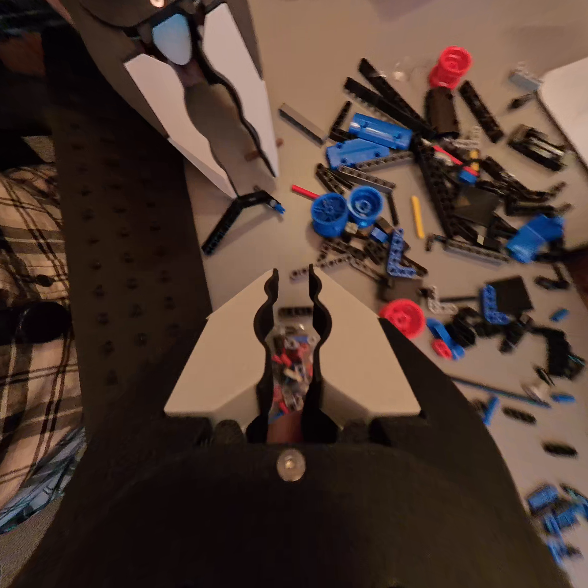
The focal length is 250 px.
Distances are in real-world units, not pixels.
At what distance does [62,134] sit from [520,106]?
1.410 ft

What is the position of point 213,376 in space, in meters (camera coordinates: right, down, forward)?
(-0.023, 0.024, 0.071)

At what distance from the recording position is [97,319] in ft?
0.60

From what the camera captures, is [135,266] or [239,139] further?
[239,139]

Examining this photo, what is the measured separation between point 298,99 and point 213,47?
11.1 cm

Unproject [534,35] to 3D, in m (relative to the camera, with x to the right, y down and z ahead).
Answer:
(0.260, -0.280, 0.267)

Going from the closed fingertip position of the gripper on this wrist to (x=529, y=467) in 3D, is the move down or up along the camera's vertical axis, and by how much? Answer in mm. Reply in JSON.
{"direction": "down", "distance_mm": 150}

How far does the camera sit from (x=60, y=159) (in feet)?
0.67

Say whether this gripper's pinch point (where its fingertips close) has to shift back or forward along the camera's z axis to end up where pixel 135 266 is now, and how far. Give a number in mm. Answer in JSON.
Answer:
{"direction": "forward", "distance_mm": 38}

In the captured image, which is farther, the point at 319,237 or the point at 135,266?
the point at 319,237

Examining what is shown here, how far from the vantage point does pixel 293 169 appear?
9.13 inches

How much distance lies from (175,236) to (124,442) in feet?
0.57

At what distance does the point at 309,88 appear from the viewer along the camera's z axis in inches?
9.74

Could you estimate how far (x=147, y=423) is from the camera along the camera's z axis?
0.06 meters

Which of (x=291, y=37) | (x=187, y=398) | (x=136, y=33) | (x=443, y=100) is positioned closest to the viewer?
(x=187, y=398)

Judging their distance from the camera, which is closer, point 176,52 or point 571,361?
point 176,52

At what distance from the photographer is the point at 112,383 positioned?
17.5cm

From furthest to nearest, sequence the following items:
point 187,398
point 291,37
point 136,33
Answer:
1. point 291,37
2. point 136,33
3. point 187,398

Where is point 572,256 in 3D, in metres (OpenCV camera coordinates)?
(0.241, -0.032, 0.213)

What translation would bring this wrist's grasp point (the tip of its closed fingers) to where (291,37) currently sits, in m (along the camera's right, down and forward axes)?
(-0.004, -0.252, 0.105)

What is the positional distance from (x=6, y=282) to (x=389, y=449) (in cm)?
23.5

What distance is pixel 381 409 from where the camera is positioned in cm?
6.4

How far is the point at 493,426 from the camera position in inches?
7.75

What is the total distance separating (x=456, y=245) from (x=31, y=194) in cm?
40.3

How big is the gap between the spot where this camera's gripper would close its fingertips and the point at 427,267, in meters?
0.14

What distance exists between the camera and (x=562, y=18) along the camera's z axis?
0.27m

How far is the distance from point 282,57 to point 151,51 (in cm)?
14.8
